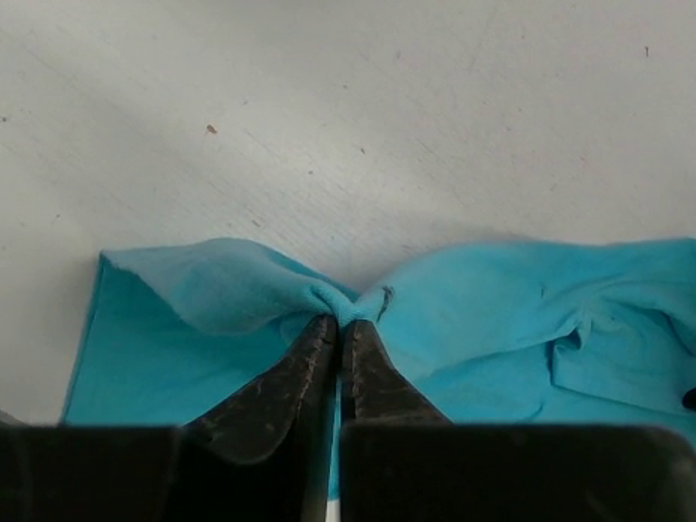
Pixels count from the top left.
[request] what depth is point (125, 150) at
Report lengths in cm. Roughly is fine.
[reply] 36 cm
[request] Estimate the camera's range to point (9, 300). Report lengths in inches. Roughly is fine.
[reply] 13 in
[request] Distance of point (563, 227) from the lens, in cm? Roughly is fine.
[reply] 48 cm
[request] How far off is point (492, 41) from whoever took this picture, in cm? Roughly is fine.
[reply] 47 cm
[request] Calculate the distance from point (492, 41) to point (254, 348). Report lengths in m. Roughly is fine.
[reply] 0.30 m
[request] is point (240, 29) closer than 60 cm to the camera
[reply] Yep
